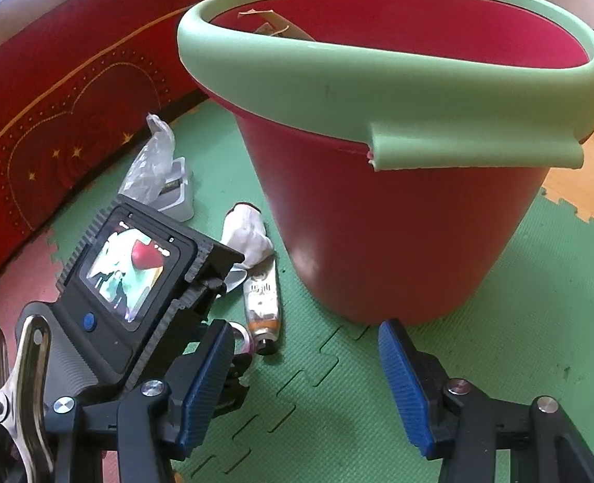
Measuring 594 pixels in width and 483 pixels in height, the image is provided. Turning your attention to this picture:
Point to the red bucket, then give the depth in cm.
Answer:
(391, 217), 14.2 cm

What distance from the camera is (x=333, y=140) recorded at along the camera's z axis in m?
0.098

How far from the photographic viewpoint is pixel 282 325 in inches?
12.28

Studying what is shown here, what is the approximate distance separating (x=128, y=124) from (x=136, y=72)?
0.355 ft

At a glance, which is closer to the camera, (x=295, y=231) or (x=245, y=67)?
(x=245, y=67)

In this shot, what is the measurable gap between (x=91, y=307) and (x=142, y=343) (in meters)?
0.046

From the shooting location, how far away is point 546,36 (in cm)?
13.8

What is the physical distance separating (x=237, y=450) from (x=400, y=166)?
27.4 cm

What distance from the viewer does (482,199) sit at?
0.123 meters

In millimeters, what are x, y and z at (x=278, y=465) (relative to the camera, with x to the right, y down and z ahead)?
(-18, 195, 229)

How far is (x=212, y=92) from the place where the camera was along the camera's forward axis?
0.115 meters

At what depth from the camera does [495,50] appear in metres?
0.196

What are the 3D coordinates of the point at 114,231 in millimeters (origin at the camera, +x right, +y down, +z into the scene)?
(-113, -7, 176)

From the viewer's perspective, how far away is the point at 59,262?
430mm

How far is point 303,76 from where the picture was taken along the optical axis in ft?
0.285

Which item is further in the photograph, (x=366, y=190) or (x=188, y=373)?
(x=366, y=190)

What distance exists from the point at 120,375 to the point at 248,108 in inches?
5.20

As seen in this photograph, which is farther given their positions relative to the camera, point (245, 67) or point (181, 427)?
point (245, 67)
